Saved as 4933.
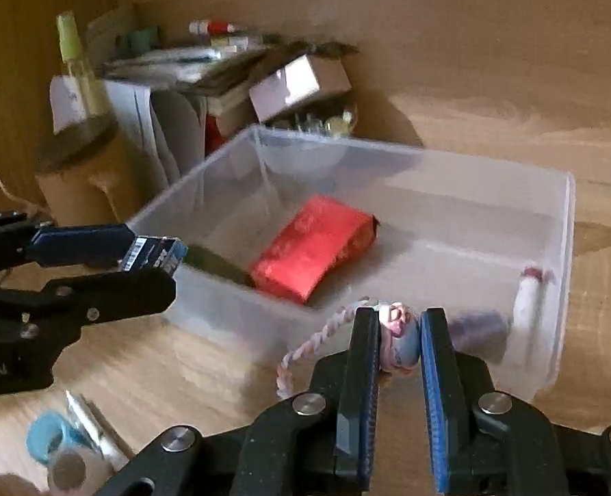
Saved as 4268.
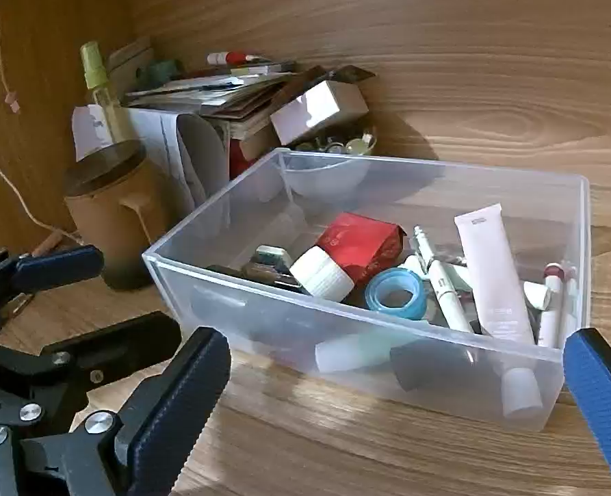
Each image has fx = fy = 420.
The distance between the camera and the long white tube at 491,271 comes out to 23.8 centimetres.
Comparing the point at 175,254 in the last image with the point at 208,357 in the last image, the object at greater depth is the point at 175,254 in the last image.
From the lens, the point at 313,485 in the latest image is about 19.6 centimetres away.
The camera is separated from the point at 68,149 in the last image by 48.2 centimetres.
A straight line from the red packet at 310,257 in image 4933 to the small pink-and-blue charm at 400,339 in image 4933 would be 18.7 centimetres long.
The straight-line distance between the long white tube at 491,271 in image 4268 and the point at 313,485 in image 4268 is 16.2 centimetres.
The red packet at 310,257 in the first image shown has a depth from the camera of 29.4 centimetres.
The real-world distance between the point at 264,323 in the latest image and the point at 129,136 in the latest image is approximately 26.7 centimetres.
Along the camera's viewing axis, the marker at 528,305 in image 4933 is 22.9 centimetres out.
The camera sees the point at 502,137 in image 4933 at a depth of 35.7 centimetres.
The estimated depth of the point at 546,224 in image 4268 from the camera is 26.9 centimetres.
